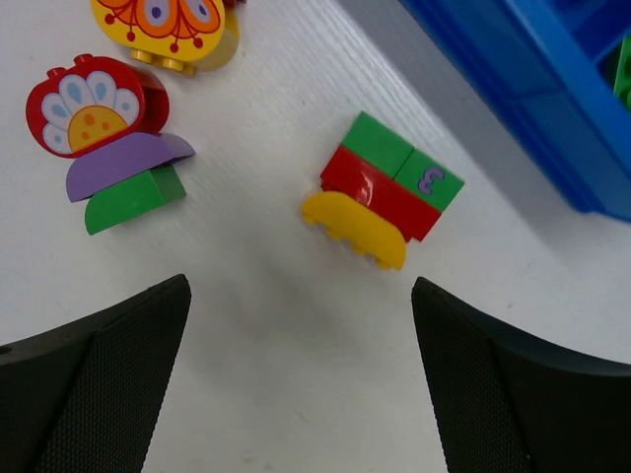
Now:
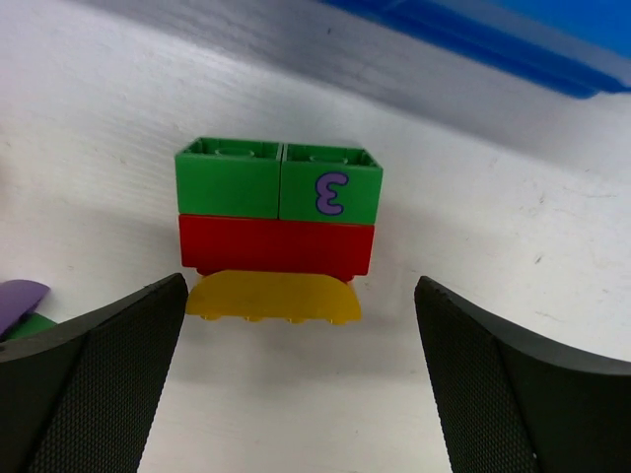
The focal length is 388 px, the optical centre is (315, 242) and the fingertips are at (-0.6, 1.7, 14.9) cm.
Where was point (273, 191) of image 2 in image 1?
[400, 161]
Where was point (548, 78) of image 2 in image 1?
[566, 188]
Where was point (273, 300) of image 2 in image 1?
[357, 227]
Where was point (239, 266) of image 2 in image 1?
[352, 194]
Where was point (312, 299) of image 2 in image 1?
[379, 239]
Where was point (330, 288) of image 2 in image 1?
[395, 238]
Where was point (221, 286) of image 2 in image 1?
[330, 202]
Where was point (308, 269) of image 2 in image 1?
[390, 218]
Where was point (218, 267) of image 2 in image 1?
[341, 188]
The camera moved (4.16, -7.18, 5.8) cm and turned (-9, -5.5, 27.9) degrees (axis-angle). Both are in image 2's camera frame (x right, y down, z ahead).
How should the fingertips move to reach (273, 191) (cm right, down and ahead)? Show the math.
Same point in image 1: (400, 161)
Lens distortion: small
Corrected for the turn = (400, 161) rotated by (9, 5.5, -27.9) degrees = (377, 52)
Shift in y = 52 - 191 = -139 px
Pixels from centre = 52 - 242 = -190 px
Depth = (focal length * move down - pixels from centre * move ahead) / shift = (388 * (-7.18) - (-190) * 5.8) / (-139) = (-2785.84 - (-1102)) / (-139) = -1683.84 / (-139) = 12.1 cm
Right of the camera = (x - centre x) * depth / focal length = (273 - 315) * 12.1 / 388 = -1.3 cm
Down from the camera = (y - centre y) * depth / focal length = (191 - 242) * 12.1 / 388 = -1.6 cm
Offset = (right, down, depth) - fingertips = (-1.3, -1.6, 12.1) - (-0.6, 1.7, 14.9) = (-0.7, -3.3, -2.8) cm
Between the fingers? no
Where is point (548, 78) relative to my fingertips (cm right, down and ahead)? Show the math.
Same point in image 1: (566, 188)
Lens distortion: small
Corrected for the turn = (566, 188) rotated by (9, 5.5, -27.9) degrees = (560, -18)
Shift in y = -18 - 78 = -96 px
Pixels from centre = -18 - 242 = -260 px
Depth = (focal length * move down - pixels from centre * move ahead) / shift = (388 * (-7.18) - (-260) * 5.8) / (-96) = (-2785.84 - (-1508)) / (-96) = -1277.84 / (-96) = 13.3 cm
Right of the camera = (x - centre x) * depth / focal length = (548 - 315) * 13.3 / 388 = 8.0 cm
Down from the camera = (y - centre y) * depth / focal length = (78 - 242) * 13.3 / 388 = -5.6 cm
Offset = (right, down, depth) - fingertips = (8.0, -5.6, 13.3) - (-0.6, 1.7, 14.9) = (8.6, -7.3, -1.6) cm
Between the fingers? no
